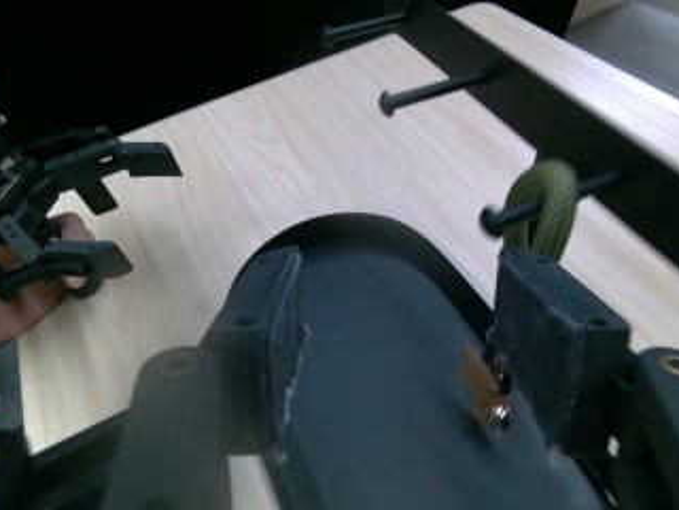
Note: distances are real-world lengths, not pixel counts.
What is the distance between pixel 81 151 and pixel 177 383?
0.958 feet

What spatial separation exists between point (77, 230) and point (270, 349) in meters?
0.31

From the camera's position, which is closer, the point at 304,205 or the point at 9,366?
the point at 304,205

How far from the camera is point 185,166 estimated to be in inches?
17.54

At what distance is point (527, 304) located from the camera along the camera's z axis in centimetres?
8.1

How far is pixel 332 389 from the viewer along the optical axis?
11.37 inches

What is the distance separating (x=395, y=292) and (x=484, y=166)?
0.15 meters

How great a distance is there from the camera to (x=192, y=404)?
2.40 inches

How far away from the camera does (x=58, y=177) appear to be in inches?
11.79

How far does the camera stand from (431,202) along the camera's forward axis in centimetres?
37.9

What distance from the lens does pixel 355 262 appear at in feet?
1.14

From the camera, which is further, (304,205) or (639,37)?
(639,37)

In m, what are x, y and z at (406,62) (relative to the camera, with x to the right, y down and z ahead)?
(0.076, -0.217, 0.516)

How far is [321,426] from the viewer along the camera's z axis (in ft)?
0.90

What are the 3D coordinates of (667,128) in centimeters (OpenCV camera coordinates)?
(29.7, -11.5, 40.3)

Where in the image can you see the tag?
[486, 387]

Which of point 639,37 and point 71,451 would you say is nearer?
point 71,451
